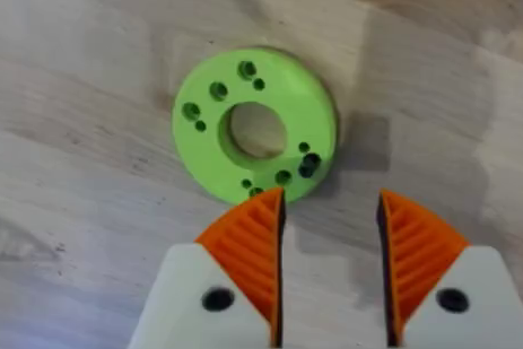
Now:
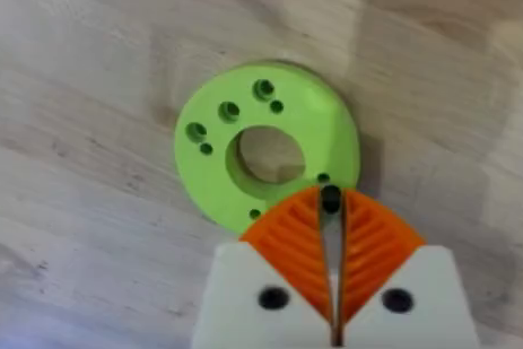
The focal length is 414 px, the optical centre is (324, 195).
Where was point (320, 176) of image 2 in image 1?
[301, 145]
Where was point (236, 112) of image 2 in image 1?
[224, 91]
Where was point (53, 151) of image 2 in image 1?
[68, 140]
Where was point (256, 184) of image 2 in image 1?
[245, 156]
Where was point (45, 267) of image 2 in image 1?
[63, 249]
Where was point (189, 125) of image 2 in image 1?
[184, 105]
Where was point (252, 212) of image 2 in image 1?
[243, 182]
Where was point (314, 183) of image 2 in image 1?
[296, 153]
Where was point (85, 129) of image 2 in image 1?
[95, 117]
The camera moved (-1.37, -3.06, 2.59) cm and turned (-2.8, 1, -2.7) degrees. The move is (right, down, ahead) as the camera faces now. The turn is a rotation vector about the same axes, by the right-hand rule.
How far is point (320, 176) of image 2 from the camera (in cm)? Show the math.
In image 1: (301, 145)
Lens distortion: small
Without the rotation = (301, 145) rotated by (2.8, -1, 2.7) degrees = (296, 123)
Parallax in y = 123 - 176 = -53 px
Pixels from centre = 123 - 195 = -72 px
Depth = (focal length * move down - pixels from centre * move ahead) / parallax = (414 * (-3.06) - (-72) * 2.59) / (-53) = (-1266.84 - (-186.48)) / (-53) = -1080.36 / (-53) = 20.4 cm
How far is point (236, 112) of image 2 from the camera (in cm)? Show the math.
In image 1: (224, 91)
Lens distortion: small
Without the rotation = (224, 91) rotated by (2.8, -1, 2.7) degrees = (220, 64)
Parallax in y = 64 - 112 = -48 px
Pixels from centre = 64 - 195 = -131 px
Depth = (focal length * move down - pixels from centre * move ahead) / parallax = (414 * (-3.06) - (-131) * 2.59) / (-48) = (-1266.84 - (-339.29)) / (-48) = -927.55 / (-48) = 19.3 cm
